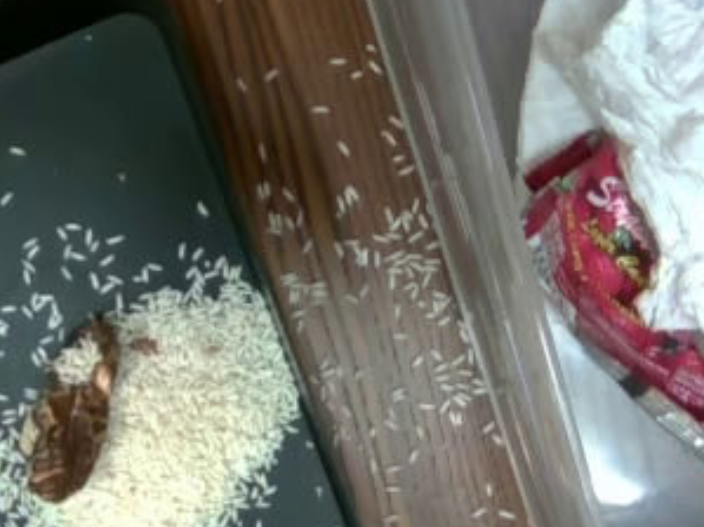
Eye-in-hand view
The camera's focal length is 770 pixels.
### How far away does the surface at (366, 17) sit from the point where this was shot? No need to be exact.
I'd say 29 cm.

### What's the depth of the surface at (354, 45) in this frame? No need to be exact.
Around 29 cm.

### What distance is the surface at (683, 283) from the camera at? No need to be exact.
It's 27 cm away.

